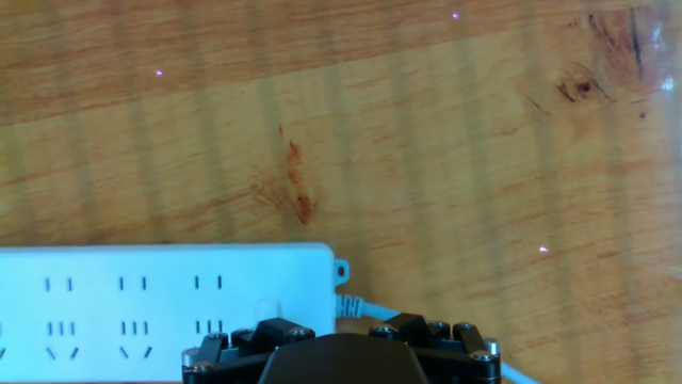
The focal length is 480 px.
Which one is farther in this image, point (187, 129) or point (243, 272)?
point (187, 129)

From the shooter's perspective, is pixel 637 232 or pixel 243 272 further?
pixel 637 232

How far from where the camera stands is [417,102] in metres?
0.291

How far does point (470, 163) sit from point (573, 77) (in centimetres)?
7.9

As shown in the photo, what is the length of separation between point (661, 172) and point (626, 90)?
5.5 cm

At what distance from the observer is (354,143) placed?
293mm

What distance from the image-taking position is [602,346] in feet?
0.989

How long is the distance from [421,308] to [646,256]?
14.2 centimetres

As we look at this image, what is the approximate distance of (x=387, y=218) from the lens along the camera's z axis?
296 millimetres

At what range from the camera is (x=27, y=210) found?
11.71 inches

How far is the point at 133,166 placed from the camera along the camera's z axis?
295 millimetres

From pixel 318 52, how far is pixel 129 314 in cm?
18.6

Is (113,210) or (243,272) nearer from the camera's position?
(243,272)

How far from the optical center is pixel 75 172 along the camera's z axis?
0.970ft

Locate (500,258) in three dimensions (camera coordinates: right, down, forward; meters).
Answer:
(0.096, 0.037, 0.298)

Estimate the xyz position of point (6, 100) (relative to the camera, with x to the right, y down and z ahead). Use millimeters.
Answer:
(-206, -60, 293)

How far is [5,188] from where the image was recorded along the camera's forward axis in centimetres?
29.7

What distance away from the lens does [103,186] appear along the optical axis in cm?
29.6

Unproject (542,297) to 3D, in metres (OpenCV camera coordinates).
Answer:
(0.122, 0.061, 0.299)

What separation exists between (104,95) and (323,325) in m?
0.190
